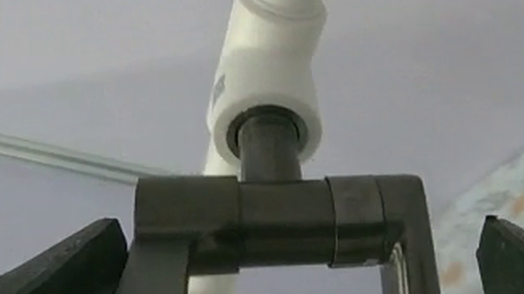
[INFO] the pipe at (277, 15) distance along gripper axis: 9.2 cm
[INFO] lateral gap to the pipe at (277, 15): 0.8 cm left
